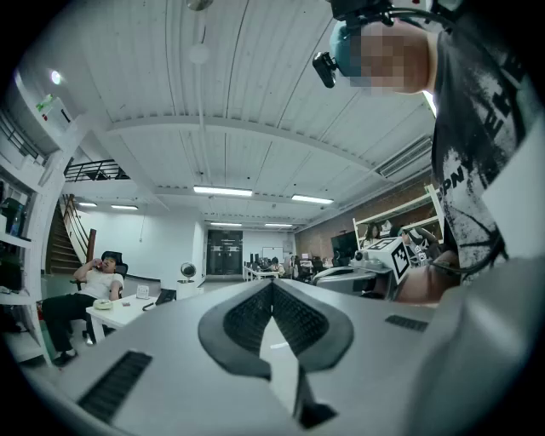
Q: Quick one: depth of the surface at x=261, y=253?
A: 199.8 in
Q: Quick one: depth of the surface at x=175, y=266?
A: 131.9 in
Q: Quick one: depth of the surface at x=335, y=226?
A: 176.4 in
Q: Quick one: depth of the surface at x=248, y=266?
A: 182.9 in
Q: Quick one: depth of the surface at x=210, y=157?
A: 83.7 in
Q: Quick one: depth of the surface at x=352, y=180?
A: 117.2 in
